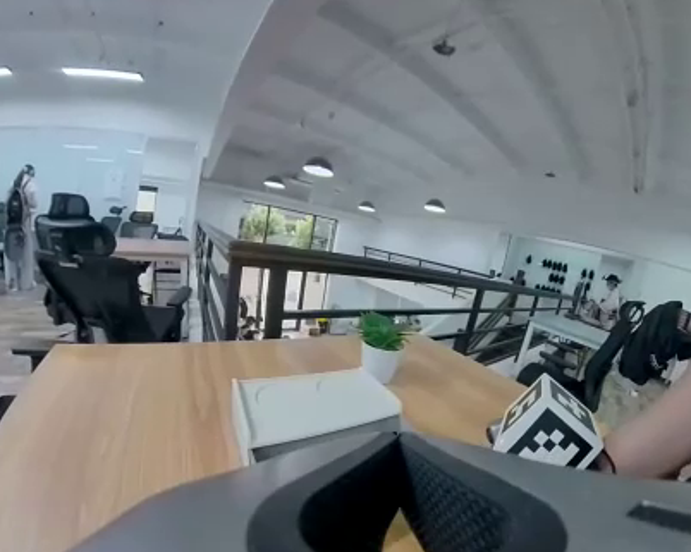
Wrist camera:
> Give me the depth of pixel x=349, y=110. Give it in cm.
421 centimetres.
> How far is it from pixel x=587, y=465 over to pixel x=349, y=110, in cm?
508 centimetres.
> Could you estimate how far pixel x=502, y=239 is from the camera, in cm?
537 centimetres.
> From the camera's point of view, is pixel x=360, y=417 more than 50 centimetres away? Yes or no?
No.
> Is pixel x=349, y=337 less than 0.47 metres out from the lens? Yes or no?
No.
